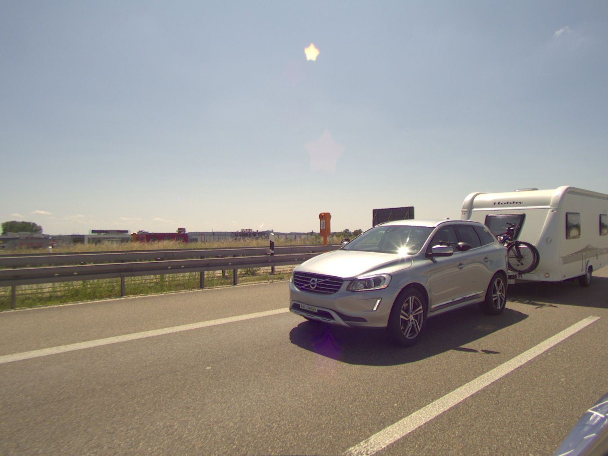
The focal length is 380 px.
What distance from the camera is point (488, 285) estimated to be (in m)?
6.40

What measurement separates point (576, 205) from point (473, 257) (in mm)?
4982

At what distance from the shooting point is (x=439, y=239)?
219 inches

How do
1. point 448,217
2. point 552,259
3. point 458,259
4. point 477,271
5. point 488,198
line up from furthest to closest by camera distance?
point 488,198 → point 552,259 → point 448,217 → point 477,271 → point 458,259

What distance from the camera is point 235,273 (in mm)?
11663

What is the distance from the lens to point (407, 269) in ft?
16.0

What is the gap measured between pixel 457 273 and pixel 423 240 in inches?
91.3

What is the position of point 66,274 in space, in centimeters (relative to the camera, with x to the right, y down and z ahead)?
(-487, 91, 765)

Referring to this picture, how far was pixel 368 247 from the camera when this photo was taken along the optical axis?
250 inches

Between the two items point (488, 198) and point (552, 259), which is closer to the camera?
point (552, 259)

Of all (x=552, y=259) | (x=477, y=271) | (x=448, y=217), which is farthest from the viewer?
(x=552, y=259)

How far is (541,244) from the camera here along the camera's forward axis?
27.7 feet

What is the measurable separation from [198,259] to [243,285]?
4.29 feet

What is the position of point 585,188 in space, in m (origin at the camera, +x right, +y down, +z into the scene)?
(7.01, -0.96, 9.53)

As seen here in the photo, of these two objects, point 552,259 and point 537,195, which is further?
point 537,195

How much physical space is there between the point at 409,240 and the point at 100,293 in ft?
23.0

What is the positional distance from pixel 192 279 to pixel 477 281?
7365mm

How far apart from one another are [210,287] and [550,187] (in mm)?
8680

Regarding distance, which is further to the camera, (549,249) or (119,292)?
(119,292)

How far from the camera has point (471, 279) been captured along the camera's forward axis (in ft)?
19.5

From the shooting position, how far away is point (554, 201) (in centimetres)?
877

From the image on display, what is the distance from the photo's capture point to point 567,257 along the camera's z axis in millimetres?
8578

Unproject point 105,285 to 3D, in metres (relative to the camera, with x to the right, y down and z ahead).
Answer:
(-4.84, 1.34, 9.11)
